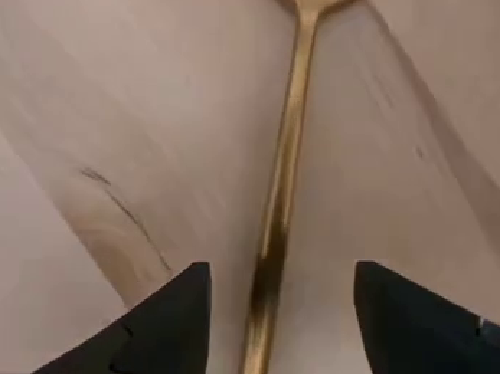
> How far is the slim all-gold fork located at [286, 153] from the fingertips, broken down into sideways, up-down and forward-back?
Left 0.1 cm / up 2.5 cm / forward 1.6 cm.
